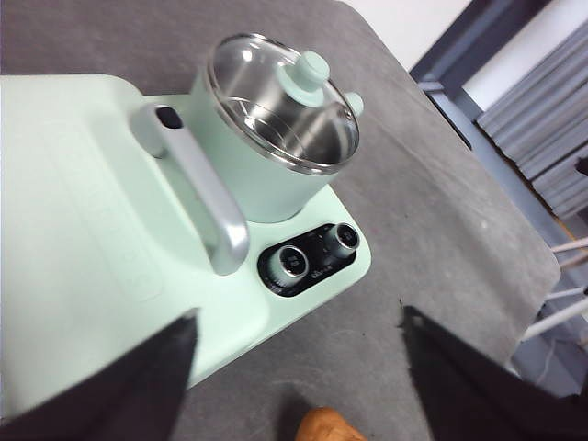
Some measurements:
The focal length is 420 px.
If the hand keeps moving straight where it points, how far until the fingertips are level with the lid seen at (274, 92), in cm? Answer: 26.9 centimeters
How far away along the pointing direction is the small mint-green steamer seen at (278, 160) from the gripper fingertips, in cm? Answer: 22.2 centimeters
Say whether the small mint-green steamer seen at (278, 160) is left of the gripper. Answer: yep
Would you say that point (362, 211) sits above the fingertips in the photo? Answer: yep
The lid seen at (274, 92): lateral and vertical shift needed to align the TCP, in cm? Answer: left 2.4 centimeters, then up 4.9 centimeters
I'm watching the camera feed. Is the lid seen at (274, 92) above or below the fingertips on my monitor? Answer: above
